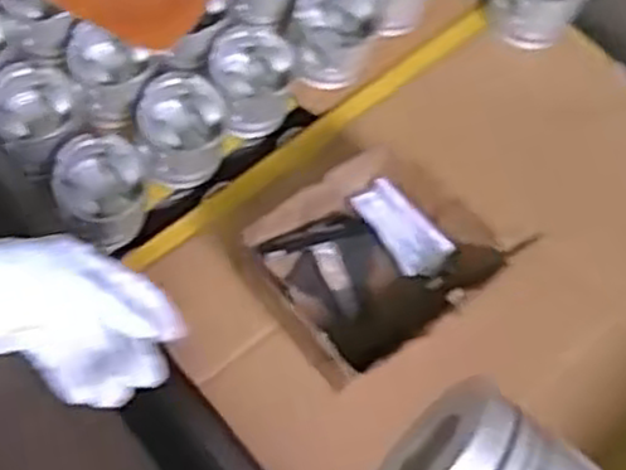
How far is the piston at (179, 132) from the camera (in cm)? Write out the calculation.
Endpoints: (181, 72), (181, 192)
Physical size: about 12.4 cm
Size in pixels = 192 - 72 = 120 px
Focal length: about 890 px
Depth = focal length * physical size / size in pixels = 890 * 12.4 / 120 = 92.0 cm
